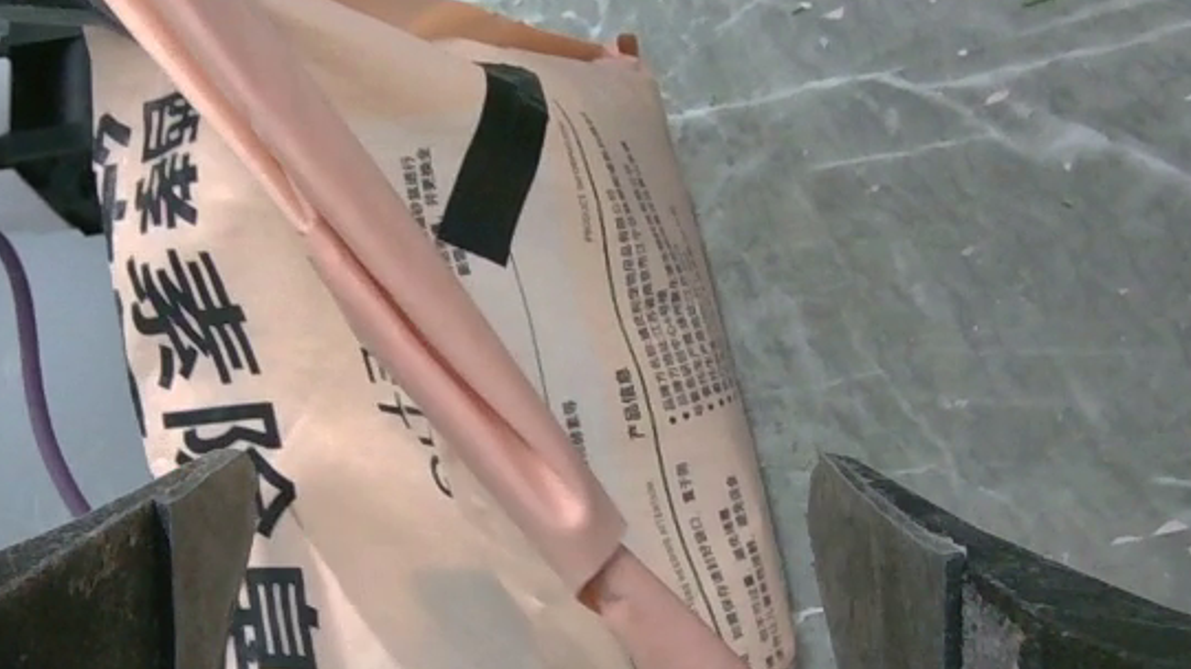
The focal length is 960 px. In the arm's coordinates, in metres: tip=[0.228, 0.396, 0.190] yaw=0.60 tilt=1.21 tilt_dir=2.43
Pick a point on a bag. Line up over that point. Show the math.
Bag: pixel (423, 661)
Spot straight below the gripper: (893, 538)
Offset right in the picture: about -0.020 m
Offset up in the picture: about -0.029 m
Picture right, in the arm's axes = (cos(yaw), sin(yaw)) = (cos(0.60), sin(0.60)) = (0.825, 0.565)
Picture up, in the arm's axes = (-sin(yaw), cos(yaw)) = (-0.565, 0.825)
Move = offset right * picture right + offset up * picture up = -0.020 * (0.825, 0.565) + (-0.029) * (-0.565, 0.825) = (0.000, -0.035) m
Target = tip + move = (0.228, 0.396) + (0.000, -0.035) = (0.228, 0.361) m
Length of the move = sqrt(0.000^2 + (-0.035)^2) = 0.035 m
Lined up already (within 0.02 m)? 0.035 >= 0.02, so no
